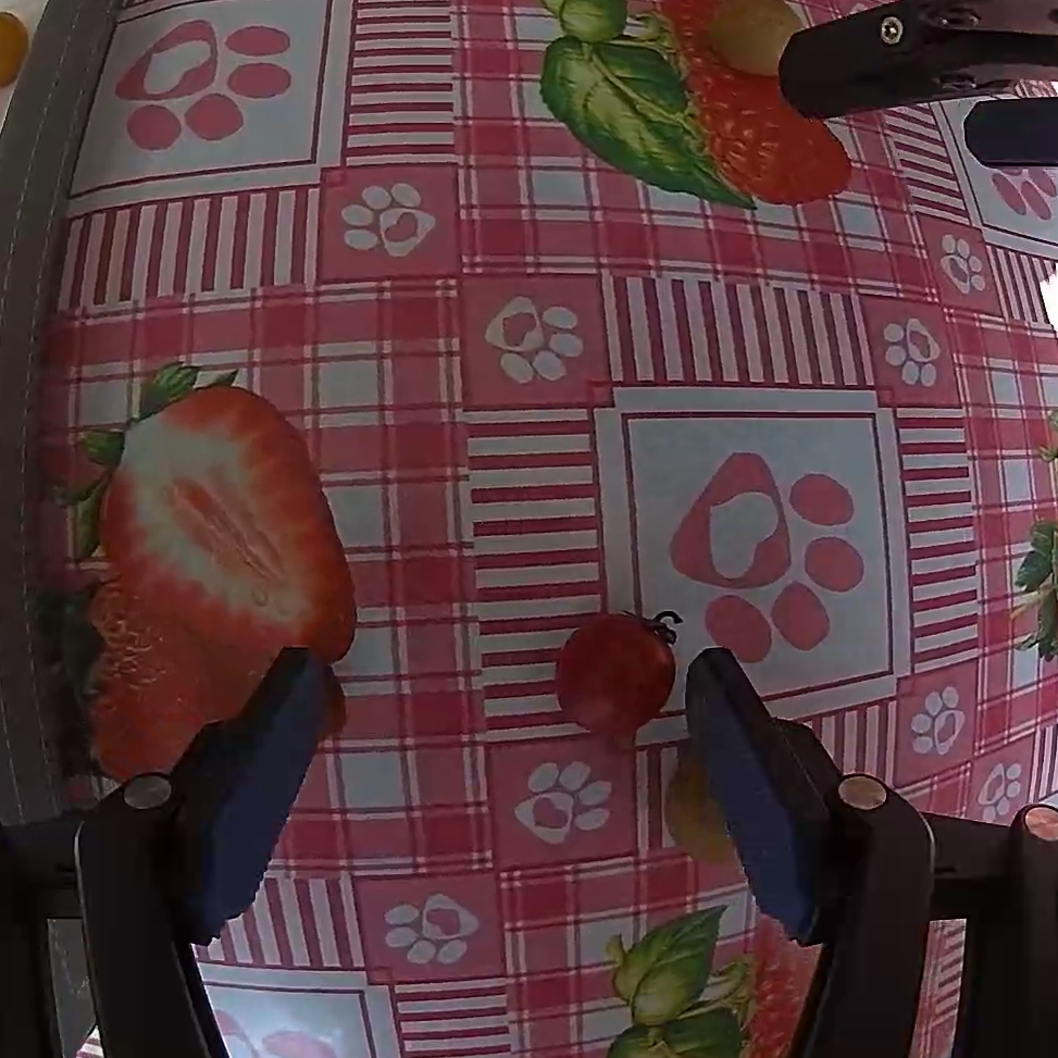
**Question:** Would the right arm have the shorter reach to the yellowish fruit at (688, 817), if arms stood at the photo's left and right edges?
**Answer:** yes

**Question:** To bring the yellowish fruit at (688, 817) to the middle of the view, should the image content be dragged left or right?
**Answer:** left

